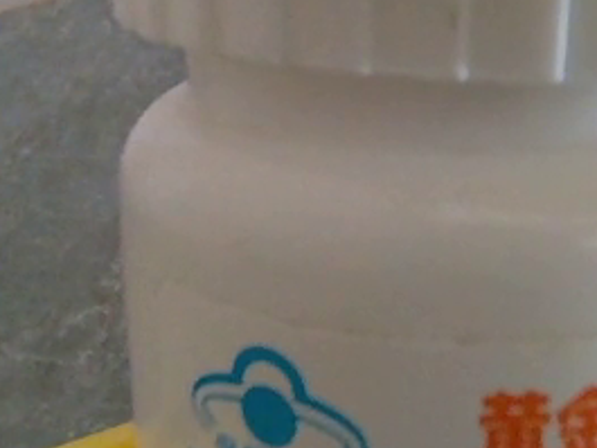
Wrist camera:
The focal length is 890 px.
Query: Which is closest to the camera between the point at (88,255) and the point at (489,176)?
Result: The point at (489,176).
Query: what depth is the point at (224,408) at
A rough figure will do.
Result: 56 mm.
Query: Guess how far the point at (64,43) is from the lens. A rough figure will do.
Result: 587 mm.
